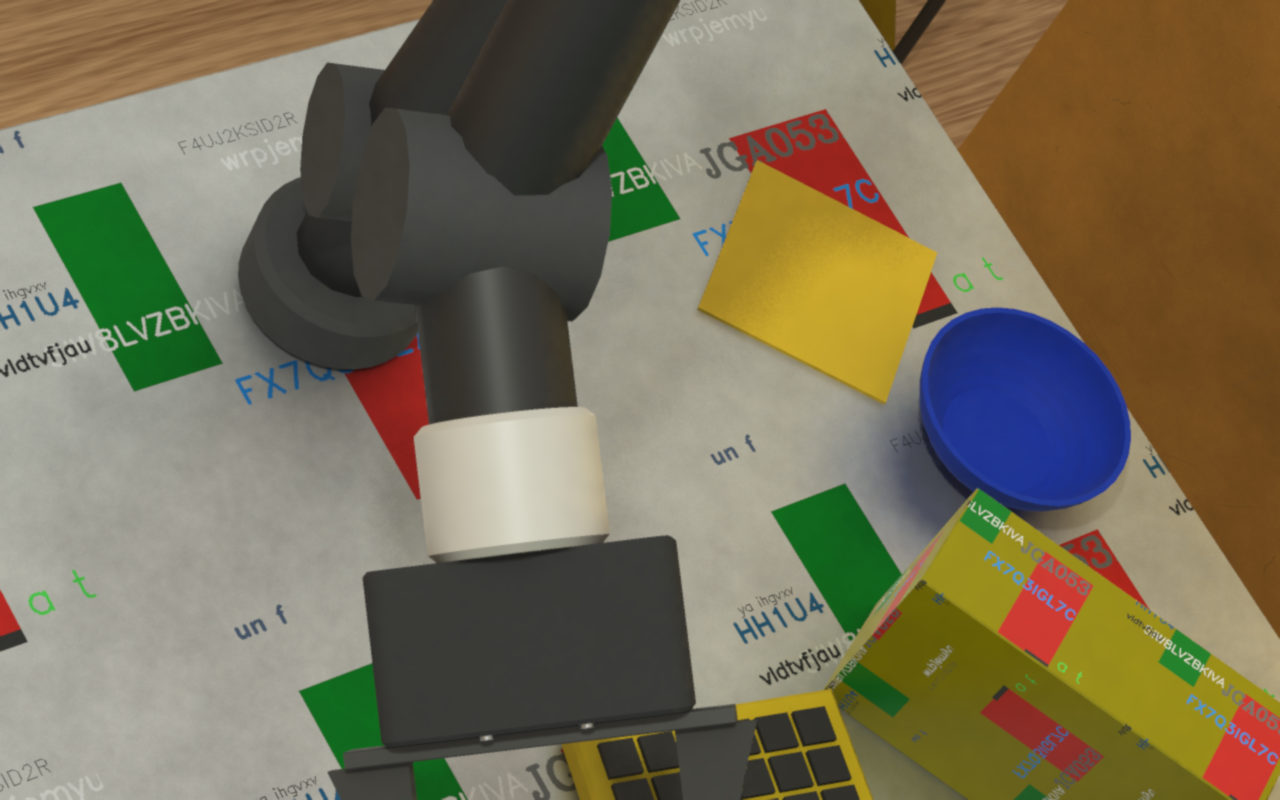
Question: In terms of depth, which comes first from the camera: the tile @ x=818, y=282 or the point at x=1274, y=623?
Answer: tile @ x=818, y=282

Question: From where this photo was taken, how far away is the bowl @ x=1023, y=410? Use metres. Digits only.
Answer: 1.65

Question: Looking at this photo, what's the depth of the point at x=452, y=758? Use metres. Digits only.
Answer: 1.45

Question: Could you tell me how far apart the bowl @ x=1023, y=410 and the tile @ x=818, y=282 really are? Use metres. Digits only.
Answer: 0.12

